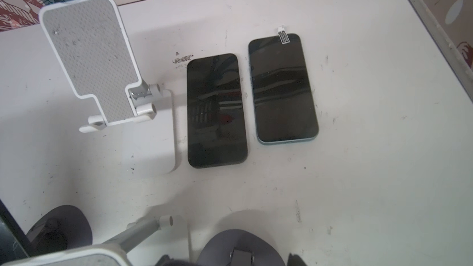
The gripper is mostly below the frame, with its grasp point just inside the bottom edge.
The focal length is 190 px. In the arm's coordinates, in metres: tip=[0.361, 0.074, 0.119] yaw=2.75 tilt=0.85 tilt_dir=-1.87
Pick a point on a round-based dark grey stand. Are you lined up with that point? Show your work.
Round-based dark grey stand: pixel (227, 253)
Where the gripper would land if it went straight down: (229, 264)
Error right in the picture ≈ -0.009 m
Error up in the picture ≈ -0.001 m
Picture right, in the arm's axes = (cos(yaw), sin(yaw)) = (cos(2.75), sin(2.75)) = (-0.924, 0.382)
Picture up, in the arm's axes = (-sin(yaw), cos(yaw)) = (-0.382, -0.924)
Move = error right · picture right + error up · picture up = -0.009 · (-0.924, 0.382) + (-0.001) · (-0.382, -0.924) = (0.009, -0.003) m
Target = tip + move = (0.361, 0.074) + (0.009, -0.003) = (0.370, 0.071) m
Length of the move = √(0.009² + (-0.003)²) = 0.009 m
Lined up (within 0.02 m)? 0.009 < 0.02, so yes
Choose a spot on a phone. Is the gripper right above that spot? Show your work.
Phone: pixel (216, 124)
Where the gripper would land if it went straight down: (229, 264)
Error right in the picture ≈ -0.026 m
Error up in the picture ≈ 0.133 m
Picture right, in the arm's axes = (cos(yaw), sin(yaw)) = (cos(2.75), sin(2.75)) = (-0.924, 0.382)
Picture up, in the arm's axes = (-sin(yaw), cos(yaw)) = (-0.382, -0.924)
Move = error right · picture right + error up · picture up = -0.026 · (-0.924, 0.382) + 0.133 · (-0.382, -0.924) = (-0.027, -0.133) m
Target = tip + move = (0.361, 0.074) + (-0.027, -0.133) = (0.334, -0.059) m
Length of the move = √((-0.027)² + (-0.133)²) = 0.136 m
Lined up (within 0.02 m)? 0.136 ≥ 0.02, so no
